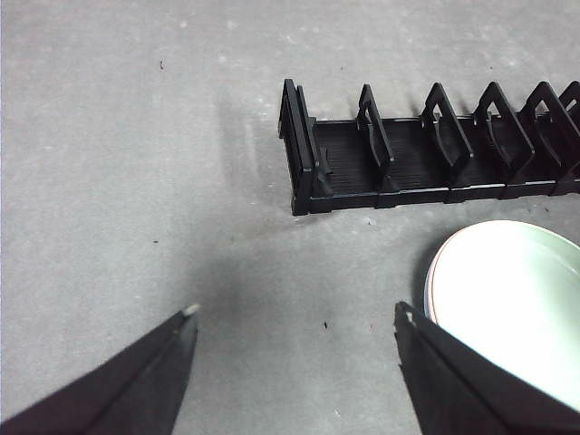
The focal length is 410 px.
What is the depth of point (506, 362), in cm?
37.3
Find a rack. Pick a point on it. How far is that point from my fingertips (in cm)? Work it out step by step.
Where the fingertips would meet: at (300, 316), depth ≈ 12.3 cm
Rack: at (367, 160), depth ≈ 47.0 cm
Forward = object depth - fingertip depth = 47.0 - 12.3 = 34.7 cm
Right of the fingertips ≈ 8.0 cm
Down from the fingertips ≈ -9.5 cm
Distance = sqrt(forward^2 + right^2 + down^2) = sqrt(34.7^2 + 8.0^2 + (-9.5)^2) = 36.9 cm
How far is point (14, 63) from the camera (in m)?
0.49
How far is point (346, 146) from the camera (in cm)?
47.7
